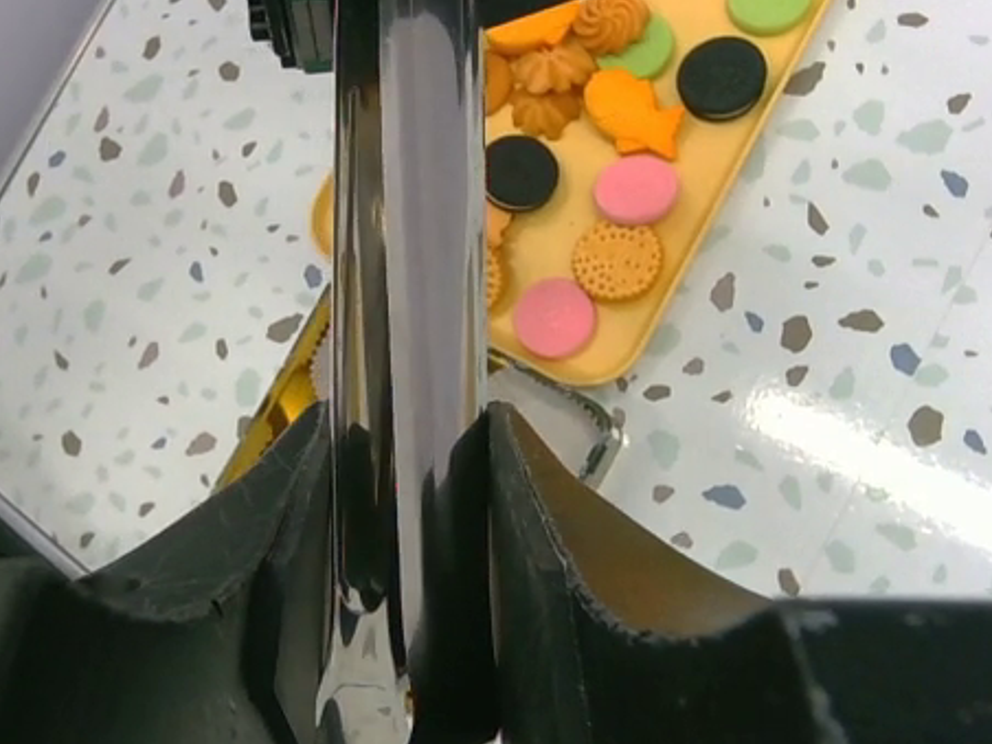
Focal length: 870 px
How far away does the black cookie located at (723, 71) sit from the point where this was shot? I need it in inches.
approx. 18.0 inches
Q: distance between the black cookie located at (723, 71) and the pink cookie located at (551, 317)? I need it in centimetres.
approx. 15.9 centimetres
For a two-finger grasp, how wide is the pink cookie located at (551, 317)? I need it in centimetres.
approx. 4.3 centimetres
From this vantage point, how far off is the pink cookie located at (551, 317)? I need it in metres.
approx. 0.466 metres
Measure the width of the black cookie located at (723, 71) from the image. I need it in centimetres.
approx. 4.5 centimetres
